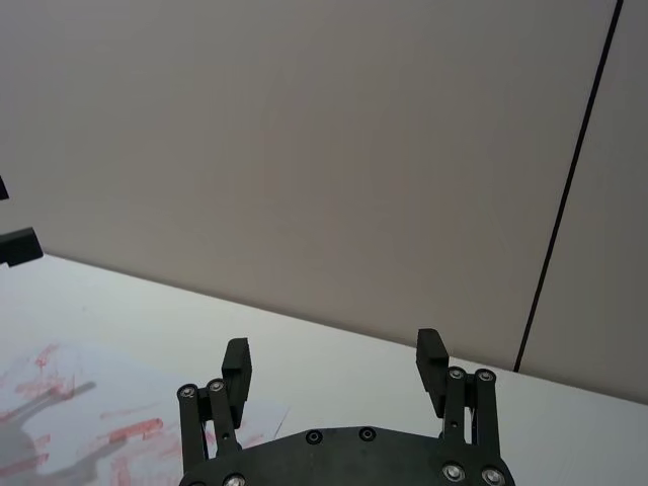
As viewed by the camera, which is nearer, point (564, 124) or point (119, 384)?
point (564, 124)

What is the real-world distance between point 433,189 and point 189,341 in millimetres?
314

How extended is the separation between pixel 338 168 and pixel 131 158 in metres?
0.279

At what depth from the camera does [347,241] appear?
0.440 metres

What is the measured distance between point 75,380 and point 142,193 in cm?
24.0

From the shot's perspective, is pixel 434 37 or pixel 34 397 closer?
pixel 434 37

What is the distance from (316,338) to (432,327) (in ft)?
0.438

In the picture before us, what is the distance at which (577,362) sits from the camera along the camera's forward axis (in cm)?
39.9

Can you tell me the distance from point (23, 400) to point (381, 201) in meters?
0.388

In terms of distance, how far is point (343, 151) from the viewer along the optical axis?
15.67 inches

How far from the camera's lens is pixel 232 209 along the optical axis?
47.9 centimetres

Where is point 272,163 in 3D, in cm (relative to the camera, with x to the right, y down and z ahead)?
(-5.2, -8.7, 43.4)

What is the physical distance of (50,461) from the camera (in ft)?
1.028

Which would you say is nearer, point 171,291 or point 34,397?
point 34,397

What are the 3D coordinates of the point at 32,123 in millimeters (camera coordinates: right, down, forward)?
(-396, -166, 543)

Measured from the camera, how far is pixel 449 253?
0.402 m

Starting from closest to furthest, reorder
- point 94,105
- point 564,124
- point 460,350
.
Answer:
point 564,124 → point 460,350 → point 94,105

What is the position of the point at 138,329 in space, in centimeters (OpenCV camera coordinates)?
(-21.7, 10.2, 47.0)

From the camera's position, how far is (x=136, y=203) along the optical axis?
53.4cm

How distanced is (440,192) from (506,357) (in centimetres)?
19.8

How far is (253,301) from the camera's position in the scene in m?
0.527

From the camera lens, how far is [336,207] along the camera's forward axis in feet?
1.401

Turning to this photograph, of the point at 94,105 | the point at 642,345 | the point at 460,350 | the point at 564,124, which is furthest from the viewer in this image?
the point at 94,105
